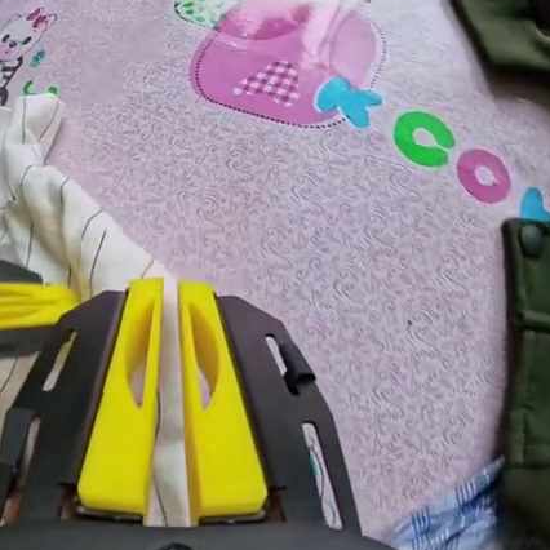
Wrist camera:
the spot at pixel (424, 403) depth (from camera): 0.166 m
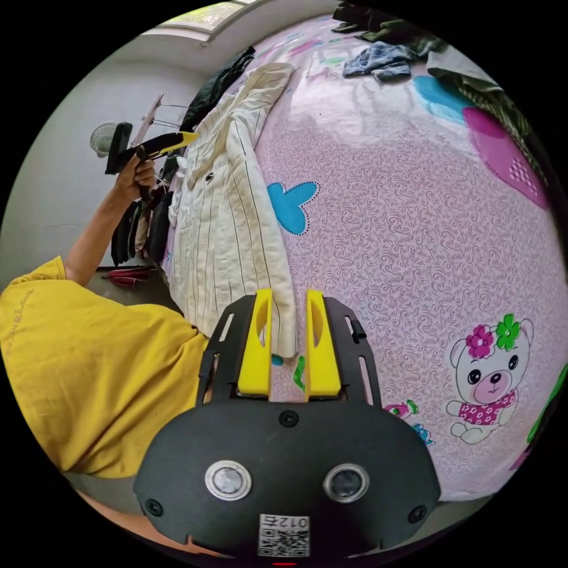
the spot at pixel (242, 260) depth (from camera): 0.212 m
